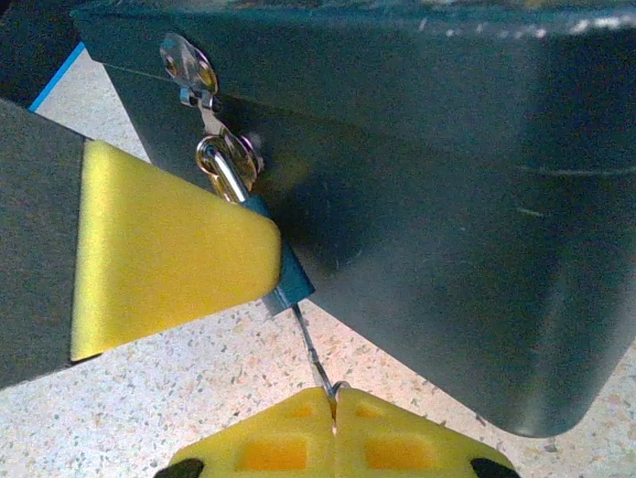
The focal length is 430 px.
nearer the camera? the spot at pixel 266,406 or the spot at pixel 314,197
the spot at pixel 314,197
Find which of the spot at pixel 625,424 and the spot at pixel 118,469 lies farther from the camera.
the spot at pixel 118,469
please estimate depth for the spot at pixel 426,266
3.0 inches
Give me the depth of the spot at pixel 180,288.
3.1 inches
